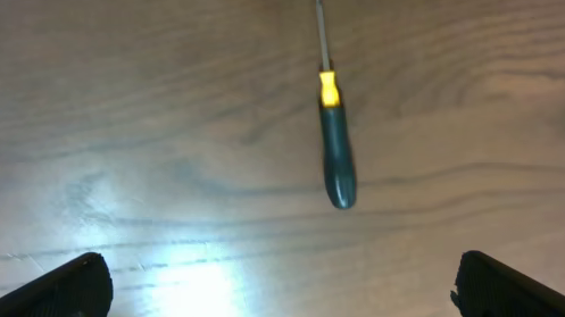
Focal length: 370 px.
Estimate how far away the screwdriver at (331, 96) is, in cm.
25.7
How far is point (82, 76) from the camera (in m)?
0.24
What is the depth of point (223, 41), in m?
0.24
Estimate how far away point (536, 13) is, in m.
0.27
